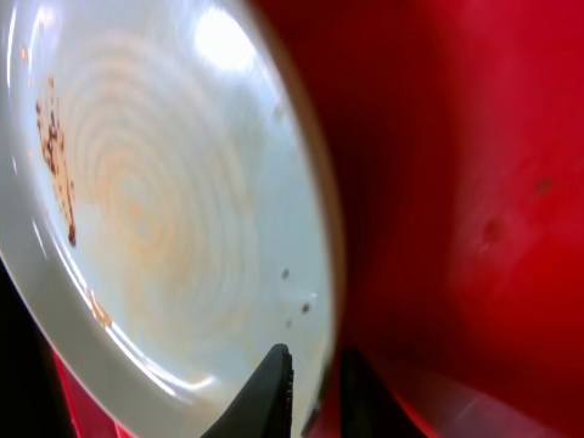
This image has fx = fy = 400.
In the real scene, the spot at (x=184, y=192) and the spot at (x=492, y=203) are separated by nine centimetres, point to point.
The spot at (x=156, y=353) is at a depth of seventeen centimetres.
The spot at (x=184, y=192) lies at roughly thirteen centimetres from the camera.
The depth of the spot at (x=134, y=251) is sixteen centimetres.
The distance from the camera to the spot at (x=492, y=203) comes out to eight centimetres.
